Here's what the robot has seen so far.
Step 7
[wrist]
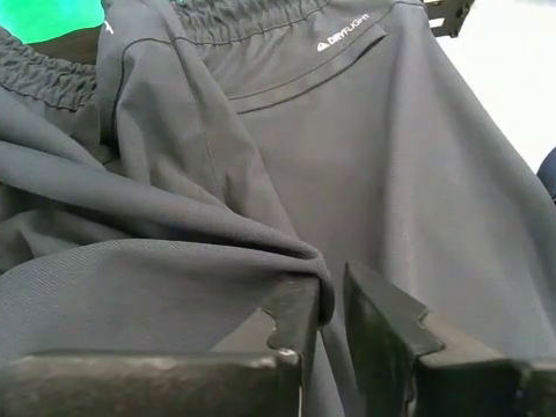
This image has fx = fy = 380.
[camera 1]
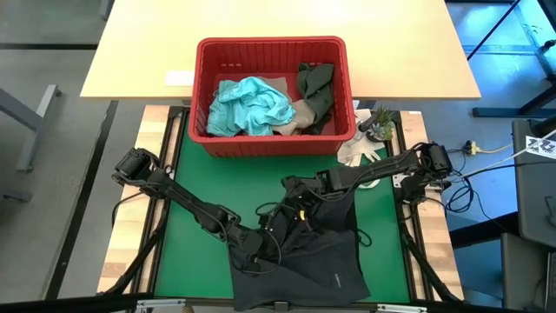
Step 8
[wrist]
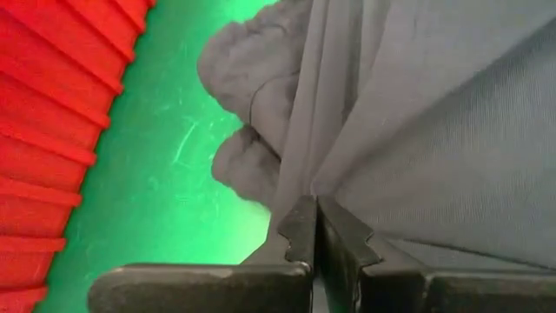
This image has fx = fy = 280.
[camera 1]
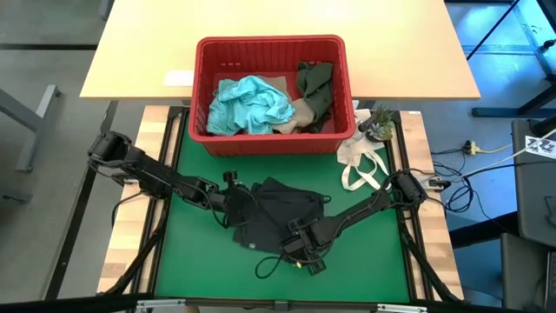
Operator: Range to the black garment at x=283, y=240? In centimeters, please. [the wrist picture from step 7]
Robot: 16.4 cm
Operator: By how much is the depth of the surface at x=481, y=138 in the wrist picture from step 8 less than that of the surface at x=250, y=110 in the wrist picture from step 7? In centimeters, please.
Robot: 14.8 cm
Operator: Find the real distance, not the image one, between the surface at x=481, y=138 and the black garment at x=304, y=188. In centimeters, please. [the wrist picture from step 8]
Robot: 7.9 cm
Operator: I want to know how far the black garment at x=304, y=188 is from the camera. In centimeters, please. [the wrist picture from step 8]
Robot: 12.6 cm
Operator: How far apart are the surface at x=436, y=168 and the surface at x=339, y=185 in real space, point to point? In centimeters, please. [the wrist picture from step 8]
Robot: 4.2 cm
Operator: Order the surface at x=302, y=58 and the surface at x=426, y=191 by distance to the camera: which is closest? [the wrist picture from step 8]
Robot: the surface at x=426, y=191
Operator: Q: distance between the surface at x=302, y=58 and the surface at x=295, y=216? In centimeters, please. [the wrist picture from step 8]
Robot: 9.6 cm
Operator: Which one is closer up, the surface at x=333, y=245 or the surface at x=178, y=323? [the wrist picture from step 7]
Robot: the surface at x=178, y=323
